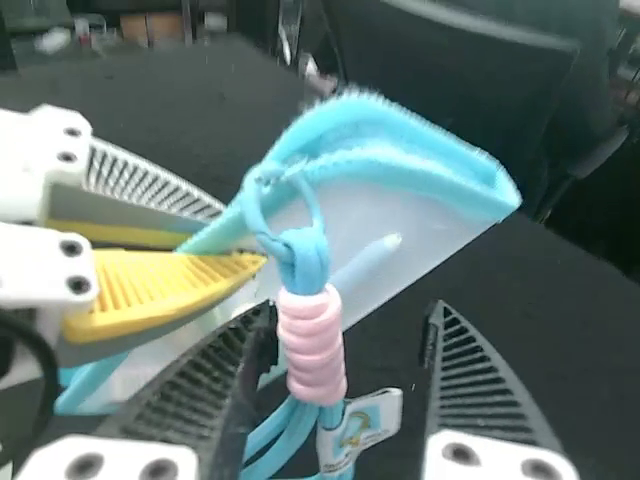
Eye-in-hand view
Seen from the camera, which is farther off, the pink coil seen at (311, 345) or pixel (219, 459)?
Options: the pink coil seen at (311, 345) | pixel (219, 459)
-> the pink coil seen at (311, 345)
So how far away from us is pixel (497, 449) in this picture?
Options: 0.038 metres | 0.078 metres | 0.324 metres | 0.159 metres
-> 0.078 metres
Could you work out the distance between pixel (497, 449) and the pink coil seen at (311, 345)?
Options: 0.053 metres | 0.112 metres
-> 0.053 metres
